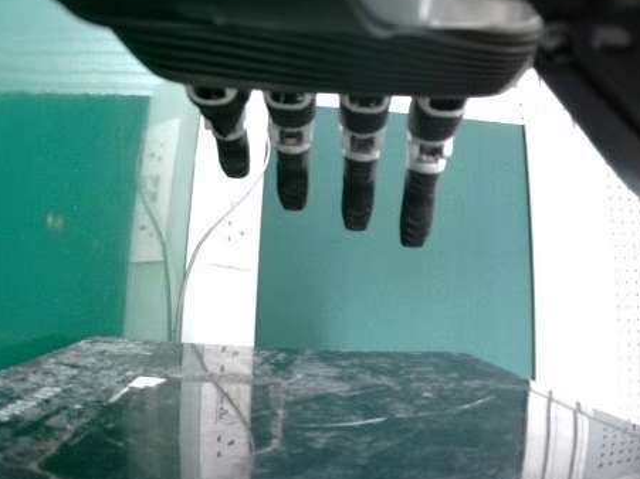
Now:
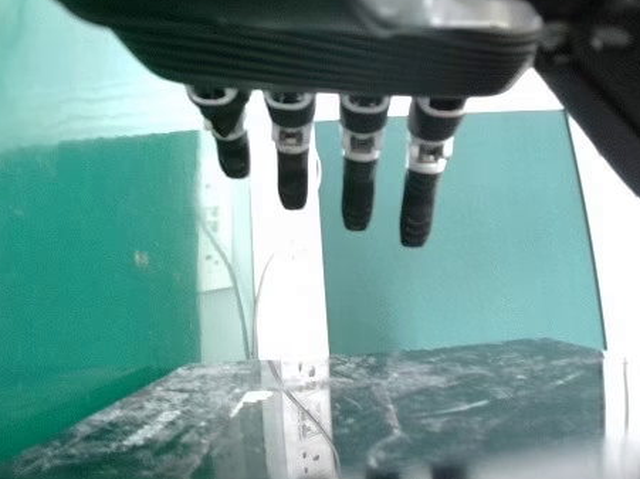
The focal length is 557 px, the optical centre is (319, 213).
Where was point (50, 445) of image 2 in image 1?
out of view
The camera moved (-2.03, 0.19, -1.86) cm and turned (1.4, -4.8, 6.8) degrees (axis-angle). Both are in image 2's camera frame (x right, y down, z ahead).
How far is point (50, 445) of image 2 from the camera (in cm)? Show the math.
In image 1: out of view, so can't triangulate
Depth ≈ 19.9 cm
